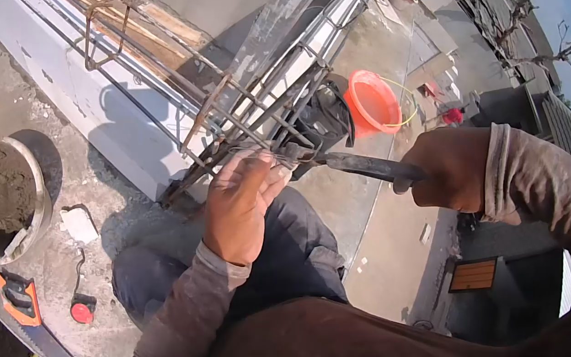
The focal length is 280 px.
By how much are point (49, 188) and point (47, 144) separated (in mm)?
139

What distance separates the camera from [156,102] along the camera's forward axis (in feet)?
1.203

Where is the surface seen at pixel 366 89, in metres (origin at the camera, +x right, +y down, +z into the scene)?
(0.358, -0.377, 1.140)

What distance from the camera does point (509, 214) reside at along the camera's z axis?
179 mm

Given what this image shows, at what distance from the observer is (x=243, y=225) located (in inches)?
11.21

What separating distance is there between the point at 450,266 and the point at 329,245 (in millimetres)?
7299

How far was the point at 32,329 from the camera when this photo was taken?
16.91 inches

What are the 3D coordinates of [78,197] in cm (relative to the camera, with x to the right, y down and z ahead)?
(-55.3, 6.2, 60.7)

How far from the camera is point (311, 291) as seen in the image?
0.551m

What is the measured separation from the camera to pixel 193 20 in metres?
3.990

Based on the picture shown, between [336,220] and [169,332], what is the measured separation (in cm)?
80.6

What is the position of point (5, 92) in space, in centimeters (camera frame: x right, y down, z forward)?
(-84.3, -24.9, 49.7)

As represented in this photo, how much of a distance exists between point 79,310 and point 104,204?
30.6 centimetres

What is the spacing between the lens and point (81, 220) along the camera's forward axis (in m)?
0.584

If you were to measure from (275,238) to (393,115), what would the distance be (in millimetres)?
839

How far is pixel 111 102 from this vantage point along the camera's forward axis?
0.357 meters

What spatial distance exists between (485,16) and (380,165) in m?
11.203

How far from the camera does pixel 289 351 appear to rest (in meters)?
0.267
